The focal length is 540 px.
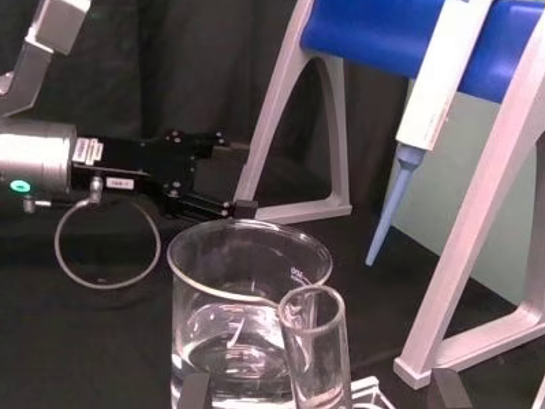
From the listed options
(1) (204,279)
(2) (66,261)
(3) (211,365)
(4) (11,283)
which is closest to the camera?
(3) (211,365)

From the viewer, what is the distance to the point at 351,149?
3.465ft

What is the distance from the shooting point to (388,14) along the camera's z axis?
45.9cm

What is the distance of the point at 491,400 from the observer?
1.308 feet

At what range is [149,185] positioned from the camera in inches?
17.16

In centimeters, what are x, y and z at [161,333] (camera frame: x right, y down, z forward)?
(-8.9, 10.3, 43.1)

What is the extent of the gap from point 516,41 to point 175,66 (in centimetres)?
62.8

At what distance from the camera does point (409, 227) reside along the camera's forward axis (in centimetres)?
108.8

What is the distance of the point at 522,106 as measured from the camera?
1.116ft

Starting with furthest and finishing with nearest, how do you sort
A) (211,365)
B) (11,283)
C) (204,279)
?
(11,283)
(204,279)
(211,365)

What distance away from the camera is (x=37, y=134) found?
41.4 cm

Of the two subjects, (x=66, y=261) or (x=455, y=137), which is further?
(x=455, y=137)

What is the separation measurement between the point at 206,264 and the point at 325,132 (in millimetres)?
742

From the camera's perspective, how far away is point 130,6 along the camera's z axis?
0.80 m

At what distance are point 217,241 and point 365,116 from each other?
739 millimetres

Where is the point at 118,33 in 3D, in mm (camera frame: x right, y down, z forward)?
(-232, -257, 813)

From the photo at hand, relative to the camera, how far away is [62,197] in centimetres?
45.0

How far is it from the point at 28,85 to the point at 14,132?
0.05 metres

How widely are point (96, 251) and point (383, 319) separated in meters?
0.29

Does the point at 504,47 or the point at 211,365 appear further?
the point at 504,47

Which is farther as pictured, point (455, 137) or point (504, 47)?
point (455, 137)

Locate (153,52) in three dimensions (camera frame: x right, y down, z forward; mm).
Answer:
(-189, -241, 861)

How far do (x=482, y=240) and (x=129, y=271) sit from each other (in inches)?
12.43
